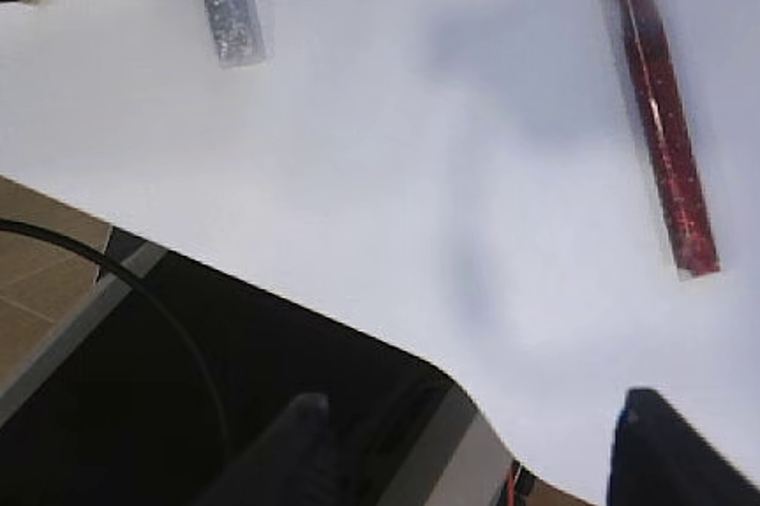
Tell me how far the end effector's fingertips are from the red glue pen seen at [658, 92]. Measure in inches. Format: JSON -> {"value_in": 7.5}
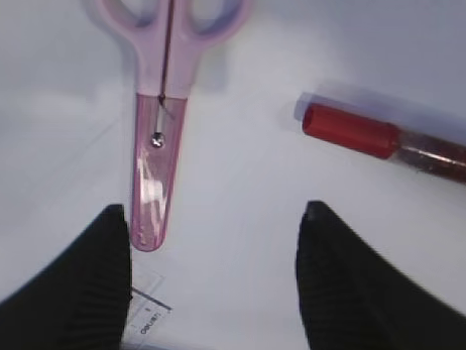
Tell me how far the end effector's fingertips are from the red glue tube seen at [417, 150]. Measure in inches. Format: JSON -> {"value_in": 4.0}
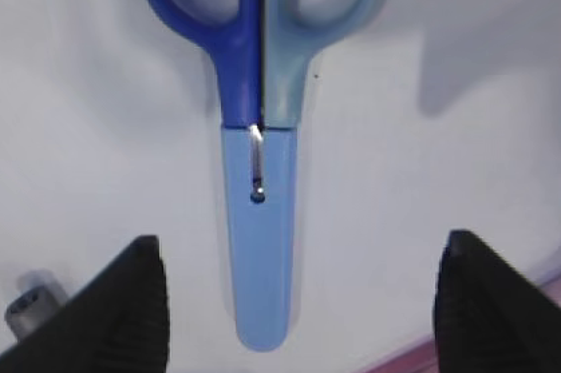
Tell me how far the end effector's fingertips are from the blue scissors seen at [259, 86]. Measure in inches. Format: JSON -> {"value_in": 1.8}
